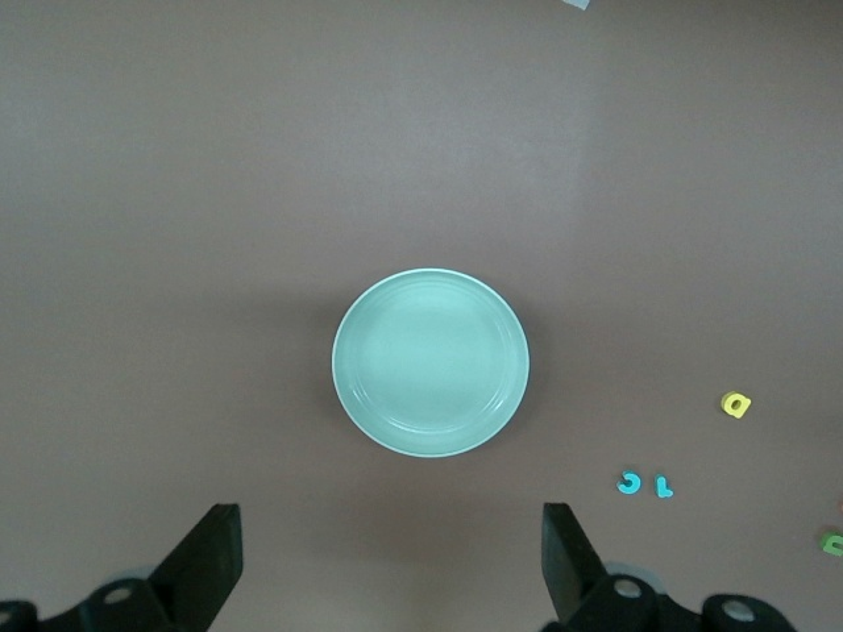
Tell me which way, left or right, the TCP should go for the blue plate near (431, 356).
Easy: right.
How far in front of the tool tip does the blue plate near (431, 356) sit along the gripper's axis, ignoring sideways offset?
The blue plate near (431, 356) is 37 centimetres ahead.
